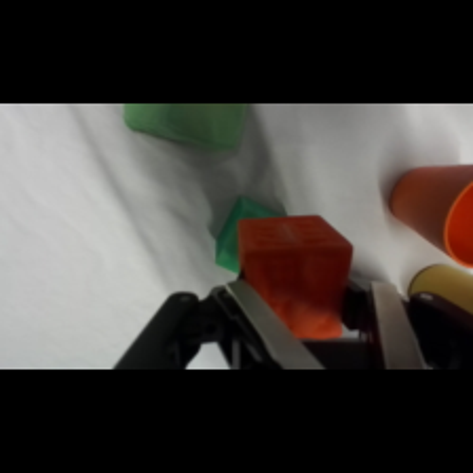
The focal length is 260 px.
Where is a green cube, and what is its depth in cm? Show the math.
Pixel: (207, 125)
Endpoints: (131, 126), (241, 126)
Span in the image = 241 - 131 = 110 px
Real span ≈ 8.9 cm
Distance from the camera = focal length × real span / span in the image = 260 × 8.9 / 110 = 21.0 cm
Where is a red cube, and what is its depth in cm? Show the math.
Pixel: (298, 267)
Endpoints: (246, 278), (347, 278)
Span in the image = 347 - 246 = 101 px
Real span ≈ 4.9 cm
Distance from the camera = focal length × real span / span in the image = 260 × 4.9 / 101 = 12.6 cm
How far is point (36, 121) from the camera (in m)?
0.216
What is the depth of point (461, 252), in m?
0.219
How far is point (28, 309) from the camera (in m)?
0.274
